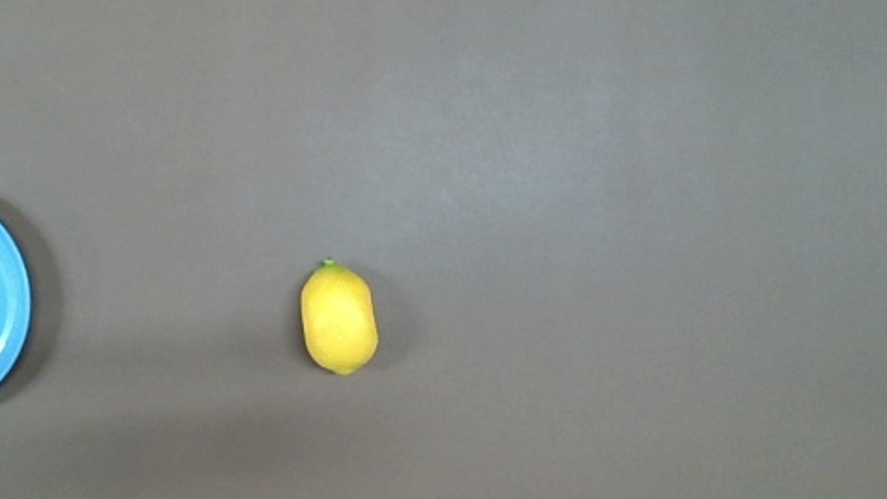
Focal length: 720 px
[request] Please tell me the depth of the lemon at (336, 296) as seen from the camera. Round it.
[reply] 56 centimeters
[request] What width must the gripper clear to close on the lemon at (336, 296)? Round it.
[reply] 6 centimeters
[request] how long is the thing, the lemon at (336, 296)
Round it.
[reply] 9 centimeters
